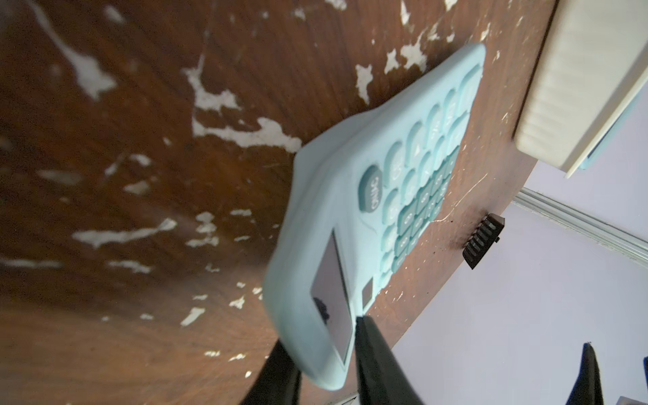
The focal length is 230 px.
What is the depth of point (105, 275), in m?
0.062
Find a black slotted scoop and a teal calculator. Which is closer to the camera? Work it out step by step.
Black slotted scoop: at (484, 237), depth: about 43.5 cm
Teal calculator: at (388, 158), depth: about 7.6 cm
Comparison: 7.6 < 43.5
Answer: teal calculator
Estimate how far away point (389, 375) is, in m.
0.065
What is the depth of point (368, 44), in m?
0.079
